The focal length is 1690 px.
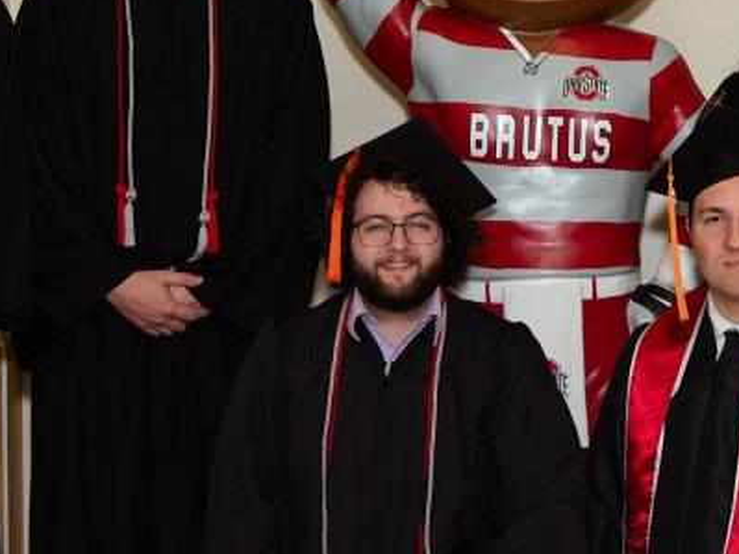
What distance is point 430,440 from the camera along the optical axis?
344 cm

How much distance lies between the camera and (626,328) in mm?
4083

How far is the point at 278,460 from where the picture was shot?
3523 mm

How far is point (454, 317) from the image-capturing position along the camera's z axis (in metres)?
3.55

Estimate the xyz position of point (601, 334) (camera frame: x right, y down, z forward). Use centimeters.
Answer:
(56, 14, 404)

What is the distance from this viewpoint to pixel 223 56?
408 cm

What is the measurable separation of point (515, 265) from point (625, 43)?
0.62m

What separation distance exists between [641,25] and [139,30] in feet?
5.02

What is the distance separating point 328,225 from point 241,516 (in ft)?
2.20

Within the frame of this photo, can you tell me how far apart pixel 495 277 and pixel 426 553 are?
2.91 ft

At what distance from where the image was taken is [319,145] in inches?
163

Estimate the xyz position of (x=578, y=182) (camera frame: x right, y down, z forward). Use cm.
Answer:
(51, -23, 405)

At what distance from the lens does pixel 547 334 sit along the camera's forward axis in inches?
158

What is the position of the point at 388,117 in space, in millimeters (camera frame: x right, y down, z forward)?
(58, -465, 4947)

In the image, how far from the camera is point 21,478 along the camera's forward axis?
497 centimetres

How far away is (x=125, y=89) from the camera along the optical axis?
4061 millimetres

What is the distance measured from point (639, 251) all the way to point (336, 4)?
1.01 meters
